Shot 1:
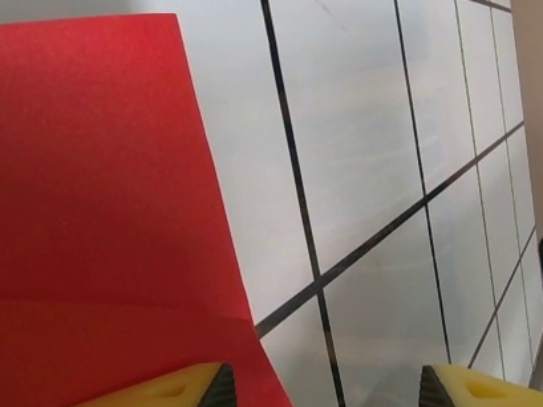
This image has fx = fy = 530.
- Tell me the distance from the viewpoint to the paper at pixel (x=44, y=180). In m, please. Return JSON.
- {"answer_m": 0.081}
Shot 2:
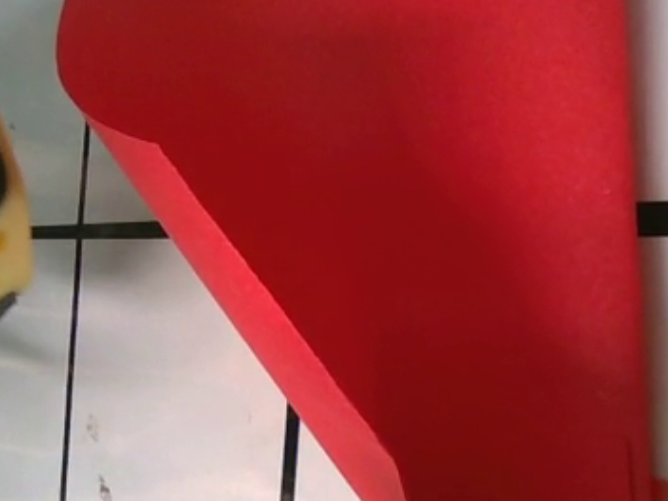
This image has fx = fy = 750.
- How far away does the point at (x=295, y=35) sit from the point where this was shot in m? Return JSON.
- {"answer_m": 0.113}
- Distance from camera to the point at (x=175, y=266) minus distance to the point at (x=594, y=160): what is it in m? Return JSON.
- {"answer_m": 0.080}
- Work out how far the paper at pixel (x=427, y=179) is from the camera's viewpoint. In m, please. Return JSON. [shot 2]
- {"answer_m": 0.099}
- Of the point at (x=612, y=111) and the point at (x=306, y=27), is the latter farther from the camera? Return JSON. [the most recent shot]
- {"answer": true}
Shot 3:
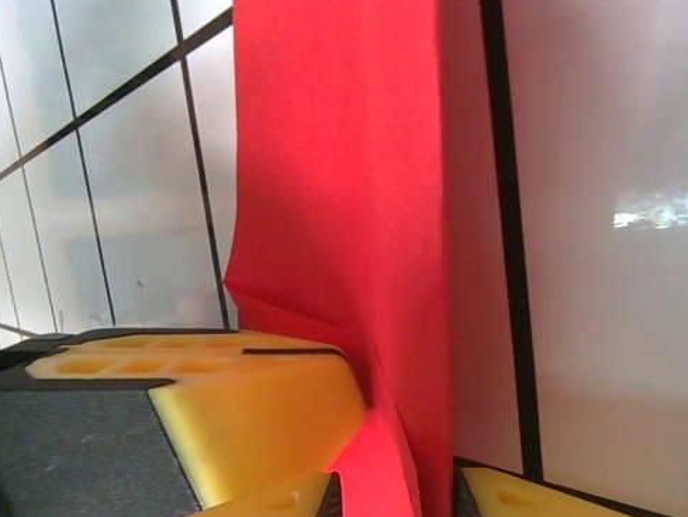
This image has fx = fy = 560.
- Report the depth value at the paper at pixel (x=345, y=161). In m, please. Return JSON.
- {"answer_m": 0.113}
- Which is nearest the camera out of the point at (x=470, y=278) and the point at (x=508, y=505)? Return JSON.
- {"answer": "point at (x=508, y=505)"}
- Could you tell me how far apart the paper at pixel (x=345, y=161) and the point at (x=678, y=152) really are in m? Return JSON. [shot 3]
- {"answer_m": 0.062}
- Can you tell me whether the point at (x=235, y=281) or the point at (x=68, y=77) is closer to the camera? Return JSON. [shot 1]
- {"answer": "point at (x=68, y=77)"}
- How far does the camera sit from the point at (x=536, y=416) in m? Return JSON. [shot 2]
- {"answer_m": 0.086}
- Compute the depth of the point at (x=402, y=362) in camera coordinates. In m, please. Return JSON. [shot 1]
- {"answer_m": 0.201}
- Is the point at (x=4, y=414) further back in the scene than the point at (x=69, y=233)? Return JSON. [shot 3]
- {"answer": false}
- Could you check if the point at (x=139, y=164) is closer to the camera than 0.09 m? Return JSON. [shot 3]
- {"answer": false}
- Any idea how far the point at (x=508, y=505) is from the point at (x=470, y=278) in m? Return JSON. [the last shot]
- {"answer_m": 0.037}
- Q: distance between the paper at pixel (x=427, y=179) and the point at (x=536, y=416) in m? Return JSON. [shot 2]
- {"answer_m": 0.034}
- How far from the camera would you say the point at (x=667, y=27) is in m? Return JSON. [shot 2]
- {"answer_m": 0.083}
